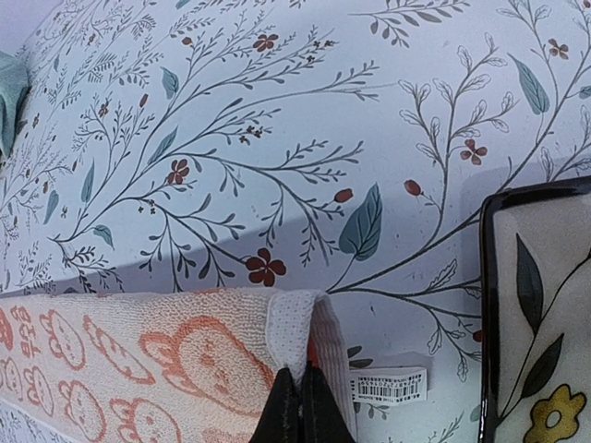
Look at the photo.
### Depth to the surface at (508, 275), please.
Approx. 97 millimeters.

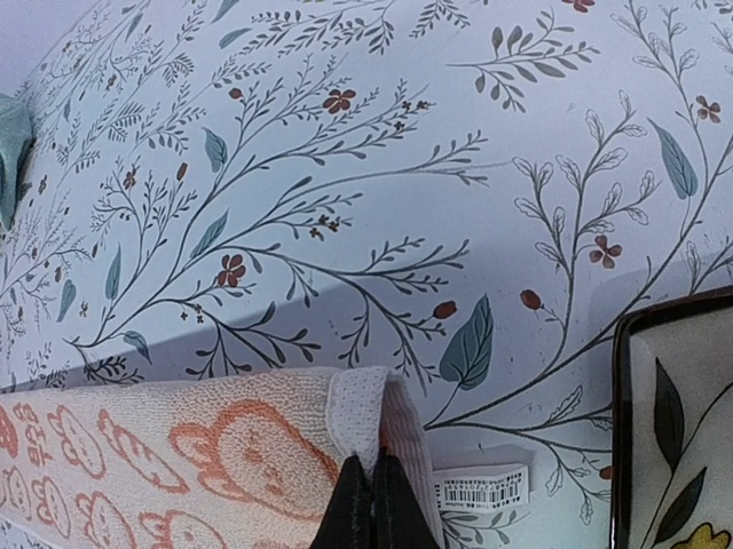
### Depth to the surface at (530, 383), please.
Approx. 123 millimeters.

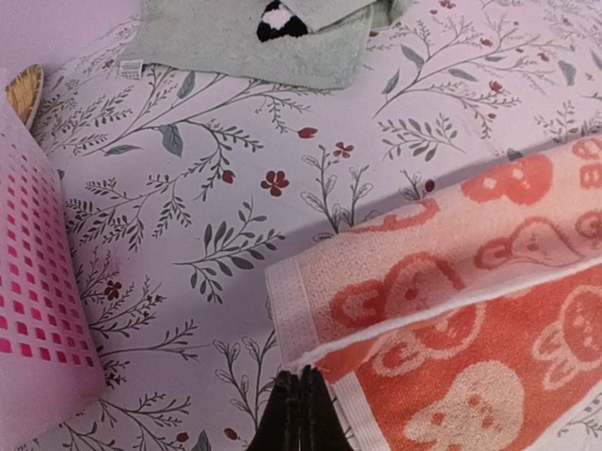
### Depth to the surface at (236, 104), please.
Approx. 217 millimeters.

